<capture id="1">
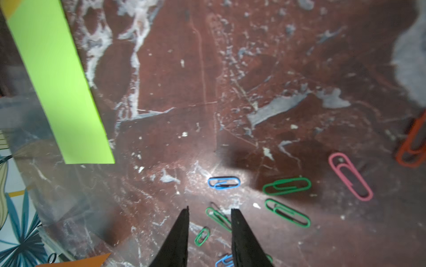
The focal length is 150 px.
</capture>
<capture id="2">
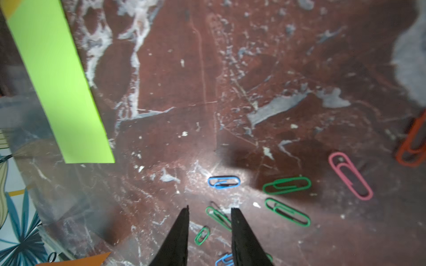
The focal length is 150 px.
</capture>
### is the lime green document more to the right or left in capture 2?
left

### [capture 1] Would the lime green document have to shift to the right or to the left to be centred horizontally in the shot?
right

